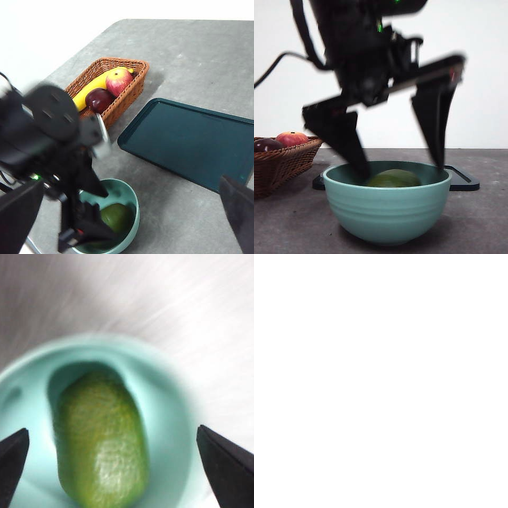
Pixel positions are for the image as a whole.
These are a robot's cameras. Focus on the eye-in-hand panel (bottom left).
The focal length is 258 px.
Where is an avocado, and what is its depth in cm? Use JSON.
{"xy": [101, 442], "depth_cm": 14.3}
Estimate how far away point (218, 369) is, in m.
0.194
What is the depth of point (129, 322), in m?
0.176
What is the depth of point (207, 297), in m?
0.186
